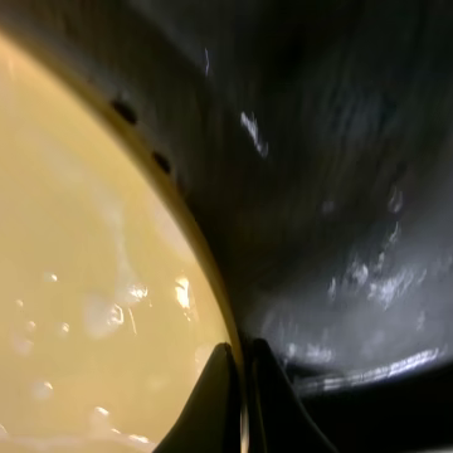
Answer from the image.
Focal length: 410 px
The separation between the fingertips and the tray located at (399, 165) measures 2 inches.
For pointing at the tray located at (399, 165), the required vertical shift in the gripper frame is up.
